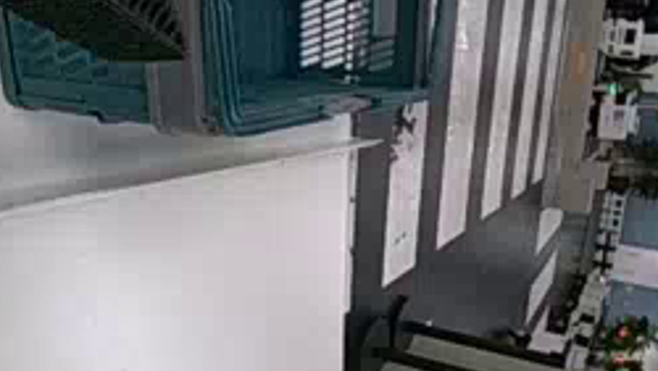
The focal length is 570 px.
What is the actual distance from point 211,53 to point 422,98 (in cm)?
27.3

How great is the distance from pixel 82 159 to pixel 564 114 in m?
6.76

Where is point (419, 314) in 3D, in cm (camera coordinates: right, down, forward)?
(54.7, 77.3, 333.5)

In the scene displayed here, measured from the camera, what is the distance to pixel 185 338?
532 mm

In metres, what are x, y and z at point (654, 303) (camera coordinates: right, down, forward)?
(8.136, 2.950, 13.185)

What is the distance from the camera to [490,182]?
13.976ft

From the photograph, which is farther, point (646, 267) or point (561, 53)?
point (646, 267)

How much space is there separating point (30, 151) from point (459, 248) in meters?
3.61

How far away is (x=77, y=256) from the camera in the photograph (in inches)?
16.85

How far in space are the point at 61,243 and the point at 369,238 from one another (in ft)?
7.25

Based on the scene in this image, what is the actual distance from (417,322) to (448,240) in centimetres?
70.8

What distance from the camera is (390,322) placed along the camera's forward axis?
293.0 centimetres

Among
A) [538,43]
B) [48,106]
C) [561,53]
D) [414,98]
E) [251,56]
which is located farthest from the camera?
[561,53]

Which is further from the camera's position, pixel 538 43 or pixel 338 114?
pixel 538 43

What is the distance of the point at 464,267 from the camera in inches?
158.10

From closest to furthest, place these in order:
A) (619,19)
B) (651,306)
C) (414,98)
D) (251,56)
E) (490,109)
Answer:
1. (414,98)
2. (251,56)
3. (490,109)
4. (619,19)
5. (651,306)

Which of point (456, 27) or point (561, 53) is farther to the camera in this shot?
point (561, 53)

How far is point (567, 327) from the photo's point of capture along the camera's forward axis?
8983mm

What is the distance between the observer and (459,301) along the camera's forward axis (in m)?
4.02

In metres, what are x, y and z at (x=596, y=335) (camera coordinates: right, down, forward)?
(4.953, 2.780, 9.876)

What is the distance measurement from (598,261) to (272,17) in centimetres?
1511.0

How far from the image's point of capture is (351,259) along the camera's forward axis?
8.072 feet

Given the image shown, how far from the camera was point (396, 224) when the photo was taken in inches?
110.90
